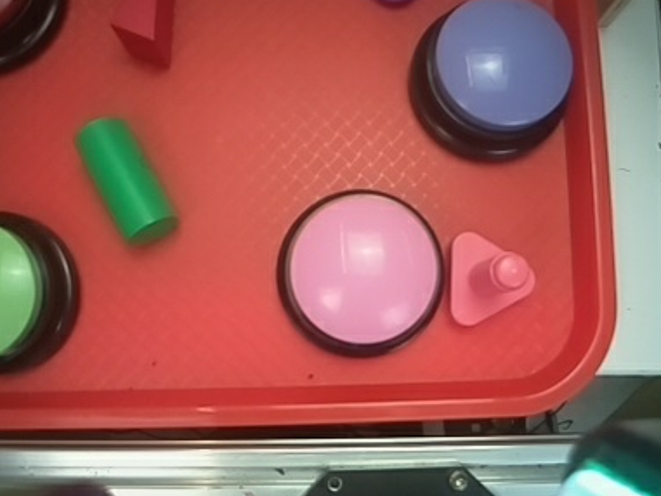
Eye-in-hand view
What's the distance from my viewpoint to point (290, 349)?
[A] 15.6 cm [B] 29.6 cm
B
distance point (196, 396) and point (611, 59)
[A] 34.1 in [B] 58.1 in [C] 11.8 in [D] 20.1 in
C
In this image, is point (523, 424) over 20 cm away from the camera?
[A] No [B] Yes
B
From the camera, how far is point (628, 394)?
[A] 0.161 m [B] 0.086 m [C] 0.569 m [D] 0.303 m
D
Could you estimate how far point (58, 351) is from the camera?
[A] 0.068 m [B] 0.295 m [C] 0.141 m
B
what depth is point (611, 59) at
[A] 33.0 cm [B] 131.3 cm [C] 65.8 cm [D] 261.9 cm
A
